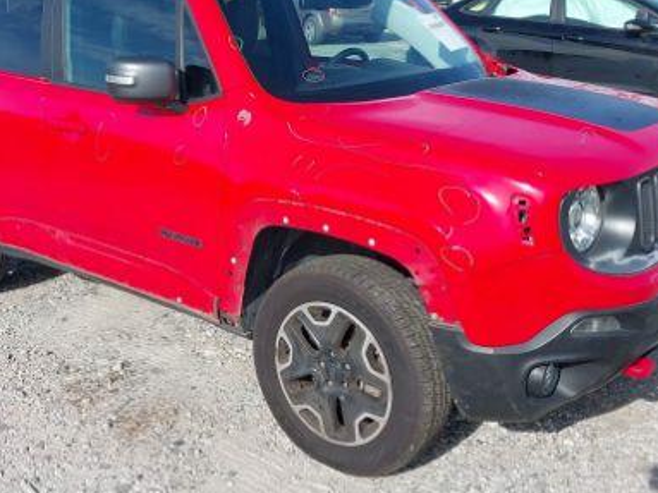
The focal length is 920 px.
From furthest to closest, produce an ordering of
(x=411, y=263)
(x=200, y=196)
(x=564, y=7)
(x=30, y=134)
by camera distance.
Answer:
(x=564, y=7) → (x=30, y=134) → (x=200, y=196) → (x=411, y=263)

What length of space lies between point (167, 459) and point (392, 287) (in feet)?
3.89

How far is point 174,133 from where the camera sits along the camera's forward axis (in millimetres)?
3662

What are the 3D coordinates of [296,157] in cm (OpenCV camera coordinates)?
(-12, -32, 329)

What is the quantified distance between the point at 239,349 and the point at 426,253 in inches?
71.8

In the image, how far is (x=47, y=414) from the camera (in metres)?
3.94

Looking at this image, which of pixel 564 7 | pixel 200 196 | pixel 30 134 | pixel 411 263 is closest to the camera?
pixel 411 263

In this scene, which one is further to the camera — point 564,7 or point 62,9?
point 564,7

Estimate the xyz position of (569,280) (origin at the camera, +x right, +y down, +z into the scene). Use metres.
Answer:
(0.75, 0.11, 2.95)

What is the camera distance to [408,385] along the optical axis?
3141mm

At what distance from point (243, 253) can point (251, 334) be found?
38cm

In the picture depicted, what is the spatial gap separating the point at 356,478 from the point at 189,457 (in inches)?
26.1

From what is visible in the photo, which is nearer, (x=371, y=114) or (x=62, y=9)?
(x=371, y=114)

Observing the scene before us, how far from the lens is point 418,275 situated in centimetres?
302

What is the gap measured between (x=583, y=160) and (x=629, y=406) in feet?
4.65

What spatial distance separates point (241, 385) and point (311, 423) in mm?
756

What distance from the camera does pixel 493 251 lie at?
9.48 feet

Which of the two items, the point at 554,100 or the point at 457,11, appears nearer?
the point at 554,100

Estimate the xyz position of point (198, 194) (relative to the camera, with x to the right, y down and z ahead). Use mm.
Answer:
(-514, -203, 3602)

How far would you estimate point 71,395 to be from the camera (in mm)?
4111

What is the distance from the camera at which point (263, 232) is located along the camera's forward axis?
3487 millimetres

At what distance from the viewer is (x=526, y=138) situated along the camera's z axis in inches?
124

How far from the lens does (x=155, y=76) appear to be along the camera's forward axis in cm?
343
